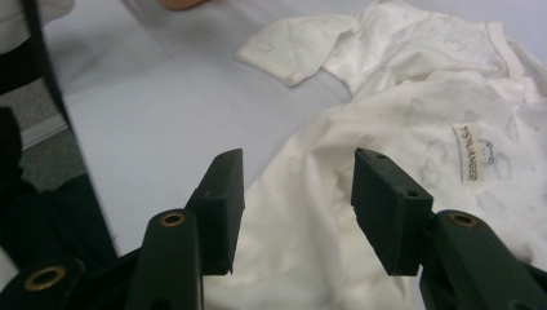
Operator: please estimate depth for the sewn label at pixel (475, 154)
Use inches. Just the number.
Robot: 7.9
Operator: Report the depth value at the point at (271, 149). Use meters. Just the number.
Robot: 0.218
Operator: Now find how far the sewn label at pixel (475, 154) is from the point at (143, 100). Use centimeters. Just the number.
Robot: 27.5
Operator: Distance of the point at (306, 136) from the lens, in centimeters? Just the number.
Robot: 22.0
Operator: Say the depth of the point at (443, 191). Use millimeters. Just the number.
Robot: 189
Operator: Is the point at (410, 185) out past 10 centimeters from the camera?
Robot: No.
